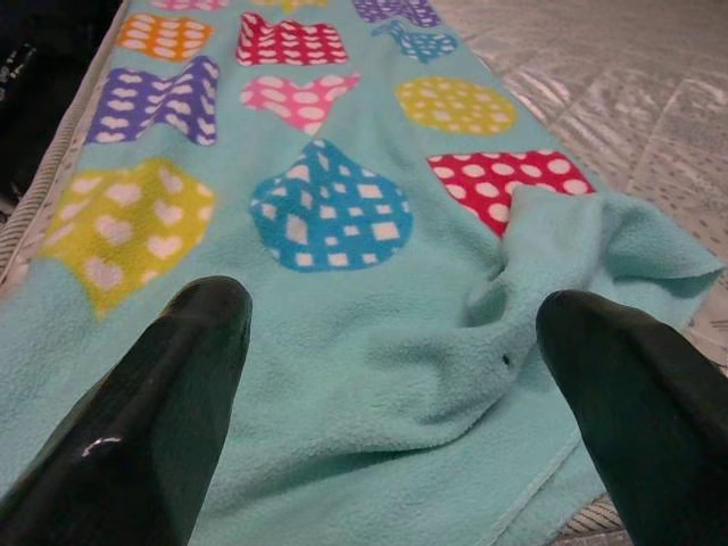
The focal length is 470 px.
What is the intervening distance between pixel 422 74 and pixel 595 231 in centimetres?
36.7

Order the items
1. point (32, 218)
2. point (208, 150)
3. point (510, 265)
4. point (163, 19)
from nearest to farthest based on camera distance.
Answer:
point (510, 265) < point (32, 218) < point (208, 150) < point (163, 19)

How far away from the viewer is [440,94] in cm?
51.6

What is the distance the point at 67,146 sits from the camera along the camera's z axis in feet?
1.17

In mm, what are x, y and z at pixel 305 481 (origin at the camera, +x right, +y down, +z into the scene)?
(-25, 87, 189)

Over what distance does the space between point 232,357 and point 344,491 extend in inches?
4.86

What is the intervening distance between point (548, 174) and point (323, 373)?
0.30m

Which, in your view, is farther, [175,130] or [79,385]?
[175,130]

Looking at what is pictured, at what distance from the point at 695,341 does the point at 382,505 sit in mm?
231

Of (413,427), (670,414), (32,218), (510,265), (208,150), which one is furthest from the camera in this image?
(208,150)

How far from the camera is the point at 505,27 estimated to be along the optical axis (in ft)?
2.52

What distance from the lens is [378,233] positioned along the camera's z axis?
1.060ft

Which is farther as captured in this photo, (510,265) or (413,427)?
(510,265)

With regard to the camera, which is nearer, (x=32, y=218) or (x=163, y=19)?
(x=32, y=218)

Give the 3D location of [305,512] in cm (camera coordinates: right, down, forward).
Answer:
(-2.4, 9.6, 18.0)

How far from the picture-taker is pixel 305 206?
322 mm

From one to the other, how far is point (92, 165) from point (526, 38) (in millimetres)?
683

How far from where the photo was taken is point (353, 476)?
19.1cm

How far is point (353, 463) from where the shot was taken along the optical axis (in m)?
0.20

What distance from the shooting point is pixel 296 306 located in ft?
0.84

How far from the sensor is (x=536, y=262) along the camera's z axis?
23.8 centimetres

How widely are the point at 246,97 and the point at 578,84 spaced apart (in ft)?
1.44

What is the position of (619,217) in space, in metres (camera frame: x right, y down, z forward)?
(0.158, -0.032, 0.286)
